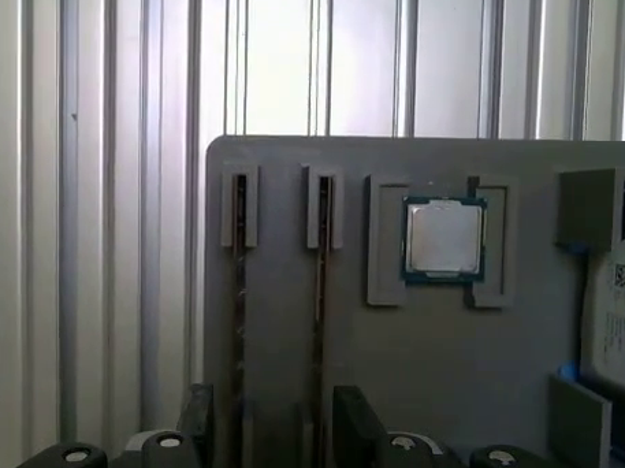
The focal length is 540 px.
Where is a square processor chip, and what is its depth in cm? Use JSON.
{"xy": [443, 249], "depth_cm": 23.4}
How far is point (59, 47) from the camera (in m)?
0.25
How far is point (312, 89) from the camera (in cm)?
25.0
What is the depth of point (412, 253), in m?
0.23
